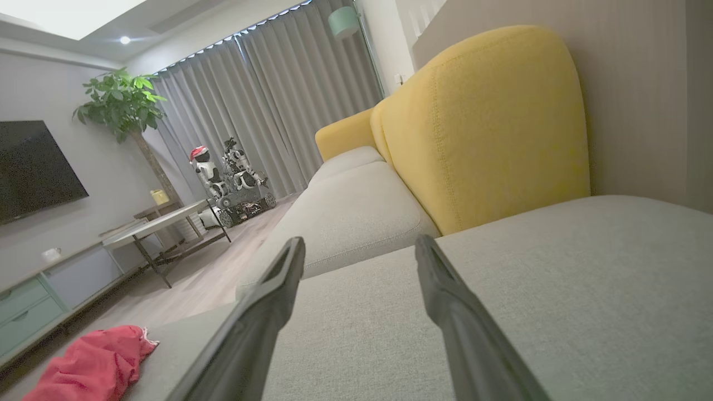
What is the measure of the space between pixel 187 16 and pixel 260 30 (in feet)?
2.670

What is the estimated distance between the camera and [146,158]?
3075mm

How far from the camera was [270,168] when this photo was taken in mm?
3835

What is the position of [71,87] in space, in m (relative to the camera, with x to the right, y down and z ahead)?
(-2.872, -1.368, 2.608)

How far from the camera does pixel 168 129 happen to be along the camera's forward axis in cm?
367.1

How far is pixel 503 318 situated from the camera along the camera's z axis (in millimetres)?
269

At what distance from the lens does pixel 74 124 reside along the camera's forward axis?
254.2 cm

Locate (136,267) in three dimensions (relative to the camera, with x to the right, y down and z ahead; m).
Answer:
(-1.930, 0.392, 2.357)

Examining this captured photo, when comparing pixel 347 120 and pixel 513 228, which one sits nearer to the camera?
pixel 513 228

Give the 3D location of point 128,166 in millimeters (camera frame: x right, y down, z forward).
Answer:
(-2579, -635, 3042)

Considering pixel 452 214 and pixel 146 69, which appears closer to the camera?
pixel 452 214

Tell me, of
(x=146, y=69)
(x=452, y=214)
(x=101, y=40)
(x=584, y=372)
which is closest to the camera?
(x=584, y=372)

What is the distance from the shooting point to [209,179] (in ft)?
11.567

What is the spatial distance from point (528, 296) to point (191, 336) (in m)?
0.516

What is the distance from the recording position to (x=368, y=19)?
270.1 cm

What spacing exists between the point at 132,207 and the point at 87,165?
567mm

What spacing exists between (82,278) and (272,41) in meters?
3.145

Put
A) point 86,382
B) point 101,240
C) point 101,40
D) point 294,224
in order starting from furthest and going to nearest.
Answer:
point 101,40
point 101,240
point 294,224
point 86,382

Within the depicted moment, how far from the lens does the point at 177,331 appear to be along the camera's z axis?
1.679ft

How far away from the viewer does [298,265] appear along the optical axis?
0.316 feet

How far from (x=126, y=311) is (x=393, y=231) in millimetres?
2186

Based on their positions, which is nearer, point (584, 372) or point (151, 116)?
point (584, 372)

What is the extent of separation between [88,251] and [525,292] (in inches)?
111.57
